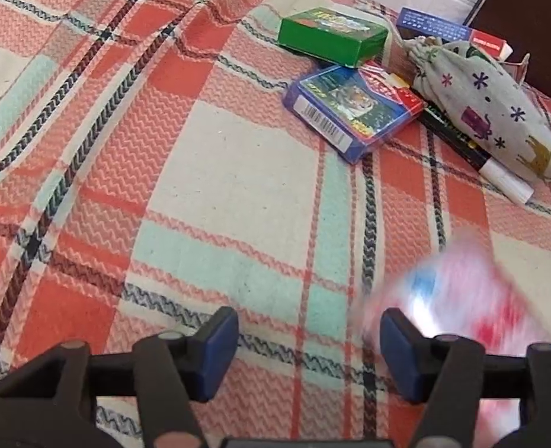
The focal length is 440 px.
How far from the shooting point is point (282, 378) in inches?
6.69

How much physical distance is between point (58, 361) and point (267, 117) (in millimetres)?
192

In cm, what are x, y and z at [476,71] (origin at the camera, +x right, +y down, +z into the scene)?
(12.9, -10.0, 25.5)

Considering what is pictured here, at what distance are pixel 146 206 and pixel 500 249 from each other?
0.690 ft

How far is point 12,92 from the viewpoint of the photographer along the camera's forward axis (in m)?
0.21

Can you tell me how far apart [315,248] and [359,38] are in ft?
0.50

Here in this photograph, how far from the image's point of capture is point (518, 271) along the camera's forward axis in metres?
0.25

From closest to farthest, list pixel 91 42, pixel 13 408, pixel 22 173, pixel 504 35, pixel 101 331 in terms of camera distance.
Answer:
pixel 13 408, pixel 101 331, pixel 22 173, pixel 91 42, pixel 504 35

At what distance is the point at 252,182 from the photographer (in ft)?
0.72

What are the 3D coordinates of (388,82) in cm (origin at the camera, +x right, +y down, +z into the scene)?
(7.7, -9.8, 28.9)

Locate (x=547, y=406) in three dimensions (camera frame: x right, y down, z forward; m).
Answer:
(0.048, 0.034, 0.064)

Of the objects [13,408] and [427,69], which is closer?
[13,408]

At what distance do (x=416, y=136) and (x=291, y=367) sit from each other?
0.635 ft

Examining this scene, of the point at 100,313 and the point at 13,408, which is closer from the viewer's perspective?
the point at 13,408

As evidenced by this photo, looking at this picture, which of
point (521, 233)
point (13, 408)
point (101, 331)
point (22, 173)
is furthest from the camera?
point (521, 233)

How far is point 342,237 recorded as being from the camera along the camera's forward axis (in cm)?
21.9

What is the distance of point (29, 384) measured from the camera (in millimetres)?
78

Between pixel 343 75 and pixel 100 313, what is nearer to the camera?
pixel 100 313

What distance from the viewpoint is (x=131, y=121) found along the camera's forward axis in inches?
8.58

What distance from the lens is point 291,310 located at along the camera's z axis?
18.8 centimetres

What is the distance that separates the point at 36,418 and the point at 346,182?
0.20m

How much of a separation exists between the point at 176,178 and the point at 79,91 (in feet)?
0.28

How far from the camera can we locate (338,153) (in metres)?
0.25
